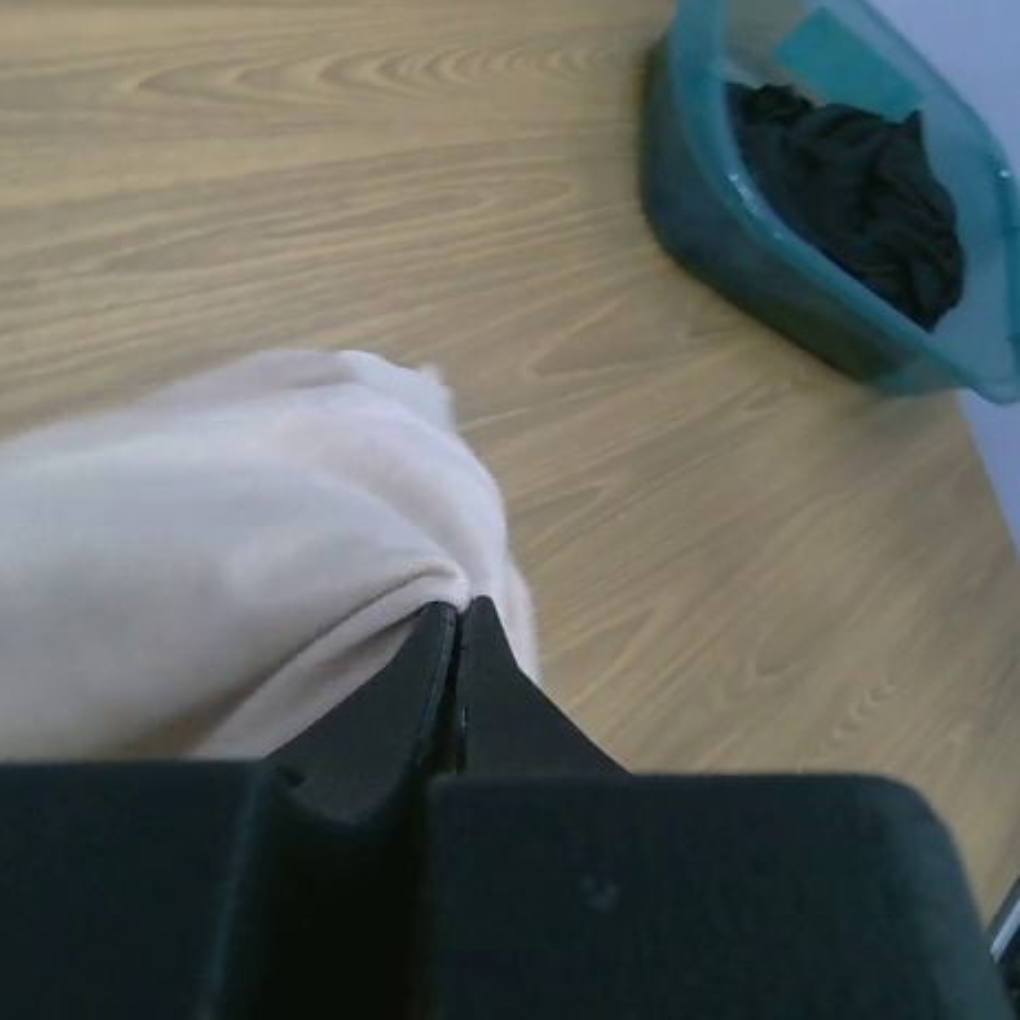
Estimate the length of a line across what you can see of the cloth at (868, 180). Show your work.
Physical span ≈ 20.2 cm
Edge pixels: (747, 86), (964, 255)
Span in the image = √((964 - 747)² + (255 - 86)²) = 275 px
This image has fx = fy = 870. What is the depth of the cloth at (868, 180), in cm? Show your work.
Depth = focal length · physical span / span in the image = 870 · 20.2 / 275 = 63.9 cm
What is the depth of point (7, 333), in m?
0.314
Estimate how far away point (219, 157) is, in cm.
37.9
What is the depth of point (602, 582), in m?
0.457
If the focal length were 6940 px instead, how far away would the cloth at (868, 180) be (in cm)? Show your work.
Depth = focal length · physical span / span in the image = 6940 · 20.2 / 275 = 509.8 cm
